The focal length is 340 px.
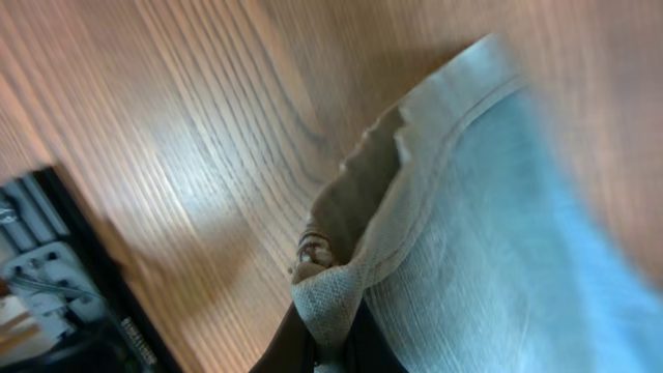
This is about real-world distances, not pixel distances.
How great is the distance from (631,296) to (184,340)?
341mm

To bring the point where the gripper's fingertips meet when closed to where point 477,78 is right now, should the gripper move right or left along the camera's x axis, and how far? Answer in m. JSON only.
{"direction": "right", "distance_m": 0.083}

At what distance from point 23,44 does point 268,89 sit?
17.3cm

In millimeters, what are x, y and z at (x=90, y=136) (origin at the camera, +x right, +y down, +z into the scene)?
(-175, -37, 241)

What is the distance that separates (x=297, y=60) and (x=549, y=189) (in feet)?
0.580

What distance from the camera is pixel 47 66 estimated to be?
22.9 centimetres

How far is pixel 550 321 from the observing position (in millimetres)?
233

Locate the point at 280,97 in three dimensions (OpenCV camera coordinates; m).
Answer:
(-0.034, -0.058, 0.216)

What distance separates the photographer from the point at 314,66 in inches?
8.19

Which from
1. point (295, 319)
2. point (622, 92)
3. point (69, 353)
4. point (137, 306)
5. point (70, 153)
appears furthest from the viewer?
point (137, 306)

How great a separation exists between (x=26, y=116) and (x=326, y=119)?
0.726 ft

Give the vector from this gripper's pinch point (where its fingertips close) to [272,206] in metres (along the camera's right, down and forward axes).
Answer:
(-0.042, -0.020, 0.144)

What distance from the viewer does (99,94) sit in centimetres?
23.1

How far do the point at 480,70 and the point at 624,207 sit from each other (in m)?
0.129

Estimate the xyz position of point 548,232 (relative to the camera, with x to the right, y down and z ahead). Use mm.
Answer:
(142, 30, 219)

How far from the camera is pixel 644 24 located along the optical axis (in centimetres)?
18.0

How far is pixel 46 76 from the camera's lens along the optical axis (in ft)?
0.760

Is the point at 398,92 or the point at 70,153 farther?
the point at 70,153

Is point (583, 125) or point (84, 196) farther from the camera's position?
point (84, 196)

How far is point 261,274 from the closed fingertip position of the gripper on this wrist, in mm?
175

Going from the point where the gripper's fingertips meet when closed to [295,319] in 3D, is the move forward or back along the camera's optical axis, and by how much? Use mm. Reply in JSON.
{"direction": "back", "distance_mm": 22}

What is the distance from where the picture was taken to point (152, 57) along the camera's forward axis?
21.9 centimetres

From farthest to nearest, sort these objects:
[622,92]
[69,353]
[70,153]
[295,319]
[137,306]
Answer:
[137,306]
[70,153]
[69,353]
[622,92]
[295,319]

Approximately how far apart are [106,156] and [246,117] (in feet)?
0.372

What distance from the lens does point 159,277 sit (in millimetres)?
271

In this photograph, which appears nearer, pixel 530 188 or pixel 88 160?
pixel 530 188

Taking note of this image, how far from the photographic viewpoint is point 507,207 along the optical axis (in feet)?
0.703
